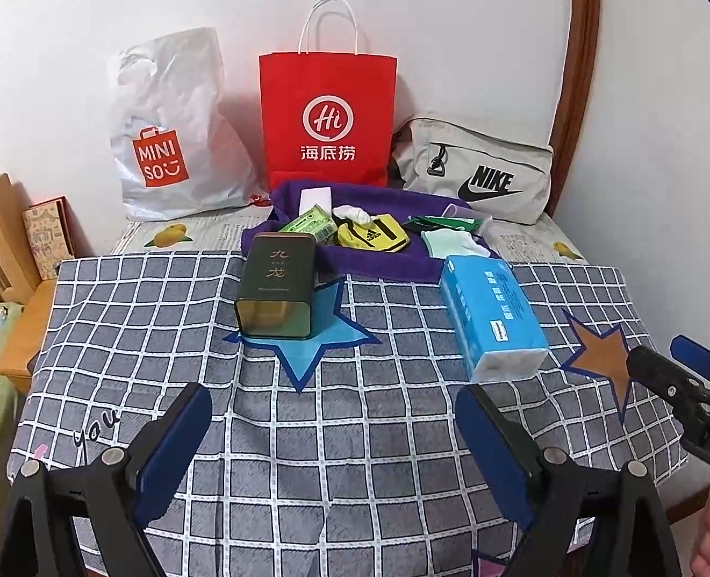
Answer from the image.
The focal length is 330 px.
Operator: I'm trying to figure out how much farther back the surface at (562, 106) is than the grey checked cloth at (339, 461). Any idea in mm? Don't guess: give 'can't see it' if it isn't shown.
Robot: The surface at (562, 106) is farther by 368 mm.
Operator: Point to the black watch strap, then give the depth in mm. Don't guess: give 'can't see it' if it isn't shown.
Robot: can't see it
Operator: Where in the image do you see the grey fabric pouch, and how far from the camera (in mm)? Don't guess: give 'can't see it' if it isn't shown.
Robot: (478, 176), 568 mm
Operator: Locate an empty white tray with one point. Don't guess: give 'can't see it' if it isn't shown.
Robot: can't see it
